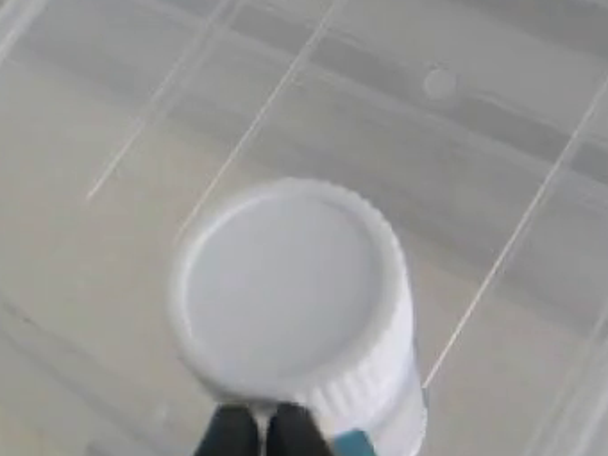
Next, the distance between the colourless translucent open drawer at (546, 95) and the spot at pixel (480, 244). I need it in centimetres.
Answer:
roughly 8.5 centimetres
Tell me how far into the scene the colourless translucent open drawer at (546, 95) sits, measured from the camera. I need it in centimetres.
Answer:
The camera is 28.0 centimetres from the colourless translucent open drawer at (546, 95).
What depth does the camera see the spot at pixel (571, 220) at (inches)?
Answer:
Approximately 12.4 inches.
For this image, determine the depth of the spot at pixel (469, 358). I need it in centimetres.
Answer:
The camera is 32.5 centimetres from the spot at pixel (469, 358).
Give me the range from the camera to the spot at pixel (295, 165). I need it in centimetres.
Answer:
That's 37.8 centimetres.
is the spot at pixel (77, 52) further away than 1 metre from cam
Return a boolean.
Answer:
false
